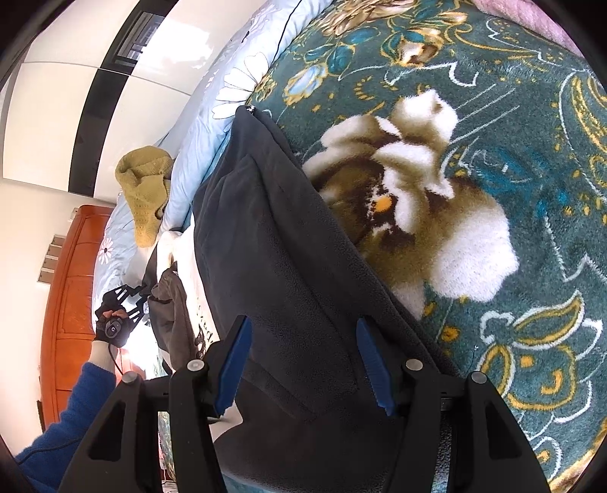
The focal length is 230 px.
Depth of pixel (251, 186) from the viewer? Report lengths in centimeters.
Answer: 20.8 cm.
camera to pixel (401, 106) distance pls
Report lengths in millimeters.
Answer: About 120 mm.
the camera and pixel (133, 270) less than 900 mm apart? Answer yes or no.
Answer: Yes.
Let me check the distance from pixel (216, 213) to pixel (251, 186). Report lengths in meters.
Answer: ~0.068 m
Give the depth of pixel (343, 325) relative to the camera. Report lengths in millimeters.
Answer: 125 mm or so.
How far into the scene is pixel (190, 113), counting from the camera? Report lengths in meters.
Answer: About 0.728 m.
